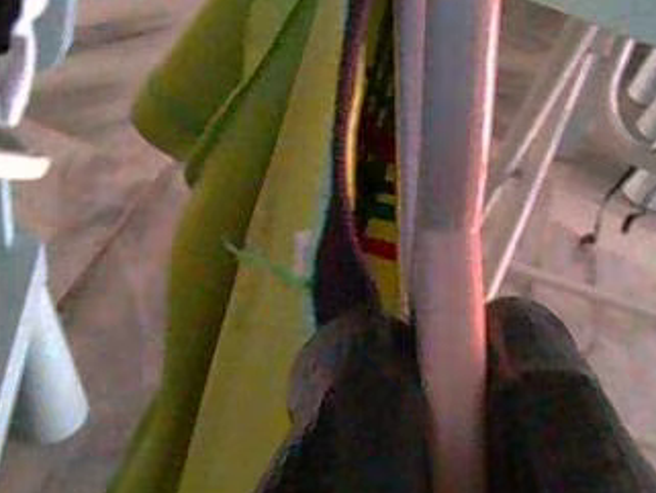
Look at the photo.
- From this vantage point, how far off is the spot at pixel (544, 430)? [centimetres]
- 6.6 cm
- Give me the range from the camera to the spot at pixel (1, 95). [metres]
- 0.474 m
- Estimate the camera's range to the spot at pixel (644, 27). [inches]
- 14.2 in
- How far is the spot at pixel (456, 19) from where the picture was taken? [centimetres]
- 7.8 cm
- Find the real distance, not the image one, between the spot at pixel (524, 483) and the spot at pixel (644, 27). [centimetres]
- 34.1 cm
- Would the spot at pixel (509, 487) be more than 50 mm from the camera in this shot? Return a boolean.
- true
